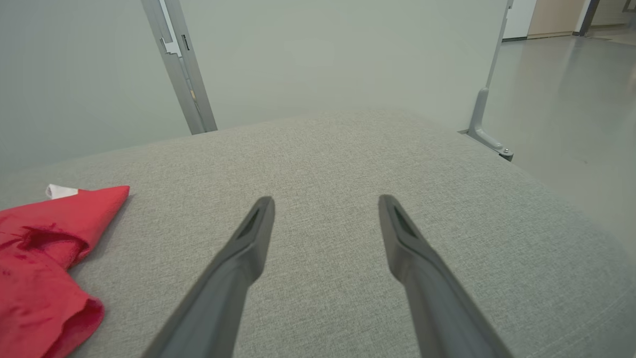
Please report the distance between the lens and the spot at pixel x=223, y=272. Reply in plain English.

The spot at pixel x=223, y=272 sits 7.2 cm from the camera.

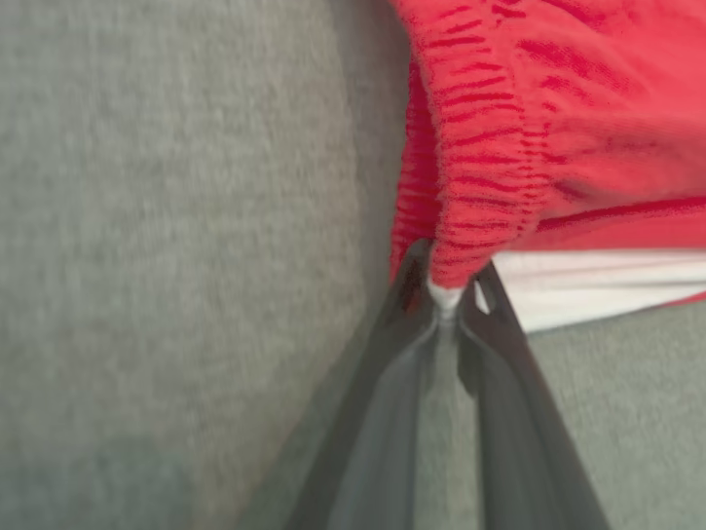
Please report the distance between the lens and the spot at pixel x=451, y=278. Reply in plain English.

The spot at pixel x=451, y=278 sits 8.6 cm from the camera.

